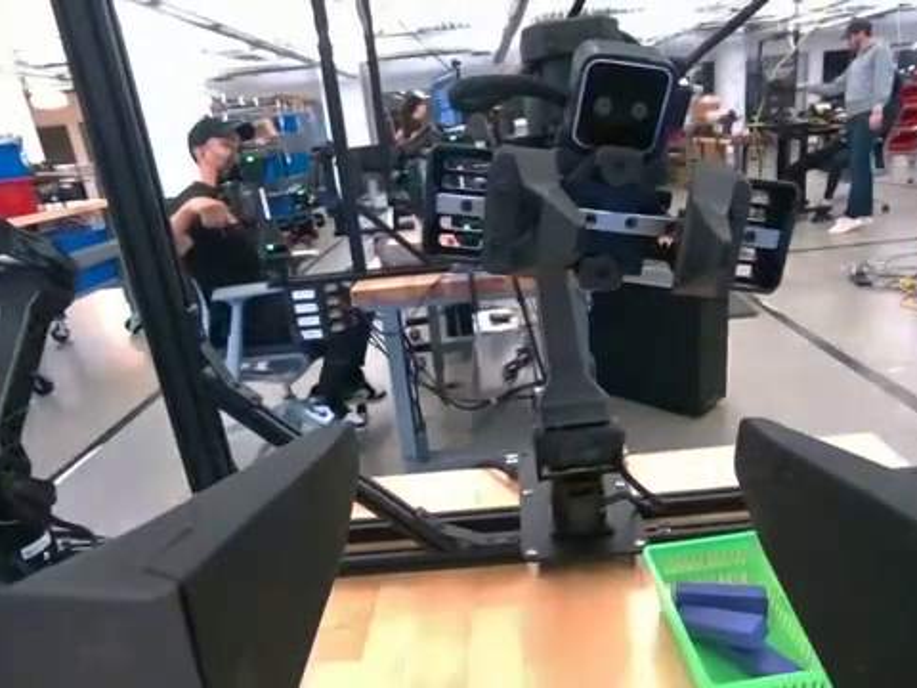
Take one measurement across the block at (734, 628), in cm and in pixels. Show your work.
True span ≈ 6.3 cm
Edge pixels: (683, 622), (766, 633)
Apparent span = √((766 - 683)² + (633 - 622)²) = 84 px
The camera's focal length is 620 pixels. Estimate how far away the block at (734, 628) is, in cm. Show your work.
Depth = focal length × true span / apparent span = 620 × 6.3 / 84 = 46.5 cm
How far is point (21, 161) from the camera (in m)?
3.340
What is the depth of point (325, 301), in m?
1.883
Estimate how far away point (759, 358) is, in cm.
303.2
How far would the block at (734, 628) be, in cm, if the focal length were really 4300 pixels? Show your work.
Depth = focal length × true span / apparent span = 4300 × 6.3 / 84 = 322.5 cm
